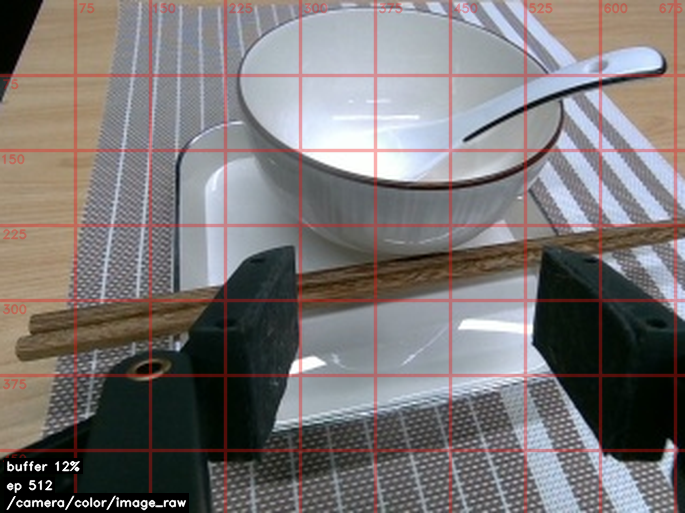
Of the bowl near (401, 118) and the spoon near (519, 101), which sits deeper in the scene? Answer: The farther one is the bowl.
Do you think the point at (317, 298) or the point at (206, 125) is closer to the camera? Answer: the point at (317, 298)
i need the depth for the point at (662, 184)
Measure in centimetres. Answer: It's about 24.0 cm away.
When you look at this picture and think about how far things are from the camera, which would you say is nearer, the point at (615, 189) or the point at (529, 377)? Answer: I'd say the point at (529, 377).
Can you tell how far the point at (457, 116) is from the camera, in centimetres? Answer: About 18.4 cm.
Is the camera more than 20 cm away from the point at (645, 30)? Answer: yep
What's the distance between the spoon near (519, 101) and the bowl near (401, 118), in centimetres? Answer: About 5.7 cm apart.
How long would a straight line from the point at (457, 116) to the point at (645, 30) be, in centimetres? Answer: Straight line: 28.5 cm.
